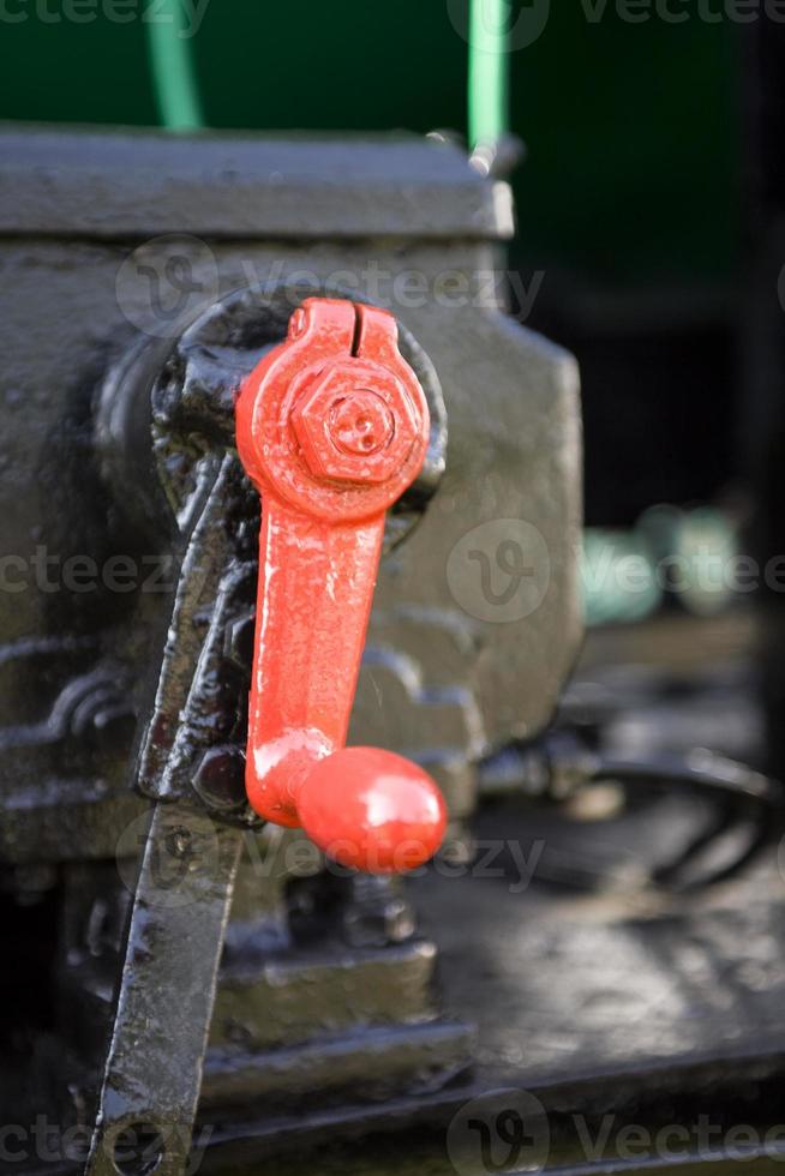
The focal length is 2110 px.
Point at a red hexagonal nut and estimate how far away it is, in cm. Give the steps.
Location: (355, 423)
Edges: (355, 359), (355, 481)
Size in pixels = 481 - 359 = 122 px
Actual size ≈ 3.6 cm
Distance from the camera = focal length × actual size / size in pixels = 2110 × 3.6 / 122 = 62.3 cm
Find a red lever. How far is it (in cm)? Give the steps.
Location: (323, 581)
Edges: (323, 303), (337, 859)
Size in pixels = √((337 - 323)² + (859 - 303)²) = 556 px
Actual size ≈ 16.8 cm
Distance from the camera = focal length × actual size / size in pixels = 2110 × 16.8 / 556 = 63.8 cm
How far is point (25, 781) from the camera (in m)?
0.758
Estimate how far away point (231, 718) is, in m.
0.661
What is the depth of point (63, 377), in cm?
76.6
